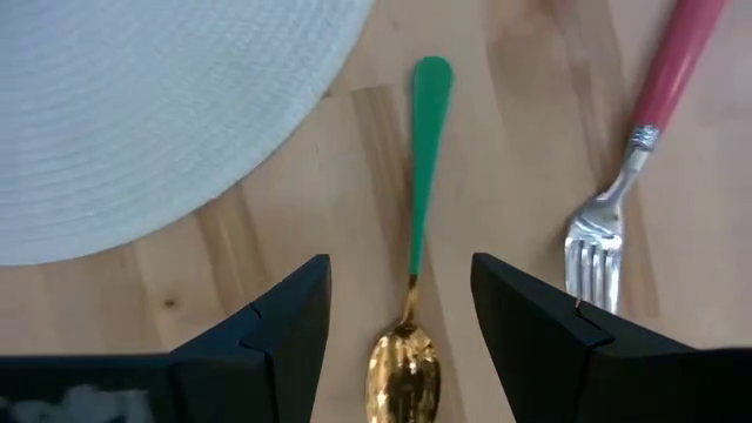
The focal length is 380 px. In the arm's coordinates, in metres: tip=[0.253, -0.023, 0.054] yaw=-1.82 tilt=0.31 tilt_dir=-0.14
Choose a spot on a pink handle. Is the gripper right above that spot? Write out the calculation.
Pink handle: at (656, 99)
Going straight down, the gripper lands at: (402, 243)
Offset right in the image ~ 0.111 m
Offset up in the image ~ 0.064 m
Image right, in the arm's axes = (cos(yaw), sin(yaw)) = (cos(-1.82), sin(-1.82)) = (-0.247, -0.969)
Image up, in the arm's axes = (-sin(yaw), cos(yaw)) = (0.969, -0.247)
Move = offset right * image right + offset up * image up = 0.111 * (-0.247, -0.969) + 0.064 * (0.969, -0.247) = (0.035, -0.123) m
New position = tip + move = (0.253, -0.023) + (0.035, -0.123) = (0.288, -0.146) m
Length of the move = sqrt(0.035**2 + (-0.123)**2) = 0.128 m
Lined up (within 0.02 m)? 0.128 >= 0.02, so no
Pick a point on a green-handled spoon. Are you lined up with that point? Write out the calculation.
Green-handled spoon: at (403, 381)
Going straight down, the gripper lands at: (402, 243)
Offset right in the image ~ 0.001 m
Offset up in the image ~ -0.060 m
Image right, in the arm's axes = (cos(yaw), sin(yaw)) = (cos(-1.82), sin(-1.82)) = (-0.247, -0.969)
Image up, in the arm's axes = (-sin(yaw), cos(yaw)) = (0.969, -0.247)
Move = offset right * image right + offset up * image up = 0.001 * (-0.247, -0.969) + (-0.060) * (0.969, -0.247) = (-0.058, 0.014) m
New position = tip + move = (0.253, -0.023) + (-0.058, 0.014) = (0.195, -0.009) m
Length of the move = sqrt((-0.058)**2 + 0.014**2) = 0.060 m
Lined up (within 0.02 m)? 0.060 >= 0.02, so no
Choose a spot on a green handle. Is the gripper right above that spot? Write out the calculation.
Green handle: at (431, 76)
Going straight down, the gripper lands at: (402, 243)
Offset right in the image ~ 0.012 m
Offset up in the image ~ 0.074 m
Image right, in the arm's axes = (cos(yaw), sin(yaw)) = (cos(-1.82), sin(-1.82)) = (-0.247, -0.969)
Image up, in the arm's axes = (-sin(yaw), cos(yaw)) = (0.969, -0.247)
Move = offset right * image right + offset up * image up = 0.012 * (-0.247, -0.969) + 0.074 * (0.969, -0.247) = (0.069, -0.030) m
New position = tip + move = (0.253, -0.023) + (0.069, -0.030) = (0.322, -0.053) m
Length of the move = sqrt(0.069**2 + (-0.030)**2) = 0.075 m
Lined up (within 0.02 m)? 0.075 >= 0.02, so no
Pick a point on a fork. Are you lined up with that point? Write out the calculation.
Fork: at (593, 244)
Going straight down, the gripper lands at: (402, 243)
Offset right in the image ~ 0.087 m
Offset up in the image ~ -0.001 m
Image right, in the arm's axes = (cos(yaw), sin(yaw)) = (cos(-1.82), sin(-1.82)) = (-0.247, -0.969)
Image up, in the arm's axes = (-sin(yaw), cos(yaw)) = (0.969, -0.247)
Move = offset right * image right + offset up * image up = 0.087 * (-0.247, -0.969) + (-0.001) * (0.969, -0.247) = (-0.022, -0.084) m
New position = tip + move = (0.253, -0.023) + (-0.022, -0.084) = (0.231, -0.107) m
Length of the move = sqrt((-0.022)**2 + (-0.084)**2) = 0.087 m
Lined up (within 0.02 m)? 0.087 >= 0.02, so no
